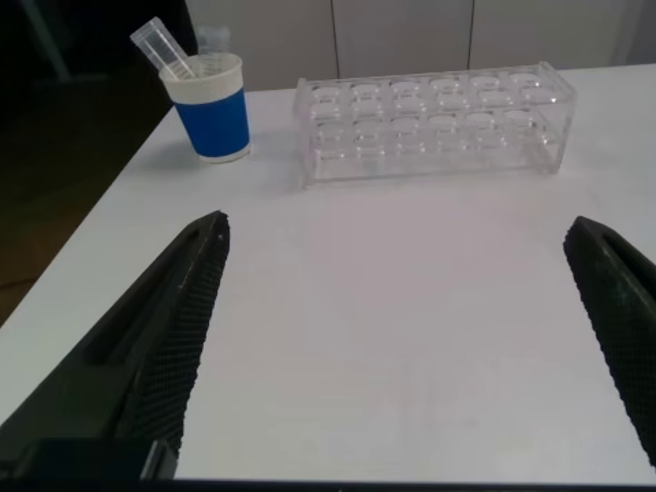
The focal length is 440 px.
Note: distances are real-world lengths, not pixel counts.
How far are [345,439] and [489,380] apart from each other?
0.087 m

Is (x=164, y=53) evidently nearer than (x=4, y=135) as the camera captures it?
Yes

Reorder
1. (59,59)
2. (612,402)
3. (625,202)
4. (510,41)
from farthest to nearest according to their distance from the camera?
(59,59) → (510,41) → (625,202) → (612,402)

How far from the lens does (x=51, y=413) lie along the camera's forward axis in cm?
6.8

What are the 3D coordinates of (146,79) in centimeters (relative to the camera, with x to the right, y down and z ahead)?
(-116.6, -107.6, 292.2)

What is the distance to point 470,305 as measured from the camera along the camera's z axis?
0.941 feet

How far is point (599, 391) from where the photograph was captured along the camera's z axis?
0.230m

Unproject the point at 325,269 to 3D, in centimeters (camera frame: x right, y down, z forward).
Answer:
(-0.1, 1.8, 32.9)

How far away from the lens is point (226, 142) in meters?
0.453

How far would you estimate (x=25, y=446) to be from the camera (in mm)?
64

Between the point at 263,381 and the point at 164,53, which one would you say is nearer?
the point at 263,381

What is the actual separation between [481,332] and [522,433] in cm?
6.6

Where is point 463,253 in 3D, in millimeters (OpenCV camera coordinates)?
(102, 6, 325)

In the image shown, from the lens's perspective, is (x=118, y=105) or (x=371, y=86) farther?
(x=118, y=105)

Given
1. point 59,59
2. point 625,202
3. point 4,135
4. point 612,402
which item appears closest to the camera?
point 612,402

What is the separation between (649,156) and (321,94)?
0.314m

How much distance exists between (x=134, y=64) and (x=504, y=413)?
3.517m

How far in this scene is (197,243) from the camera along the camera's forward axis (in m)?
0.104

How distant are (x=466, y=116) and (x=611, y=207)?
14.1cm

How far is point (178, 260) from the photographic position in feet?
0.327

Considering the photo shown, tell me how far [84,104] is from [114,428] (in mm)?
3154

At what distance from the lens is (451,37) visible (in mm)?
1266

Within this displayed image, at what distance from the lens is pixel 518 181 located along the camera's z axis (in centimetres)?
38.8
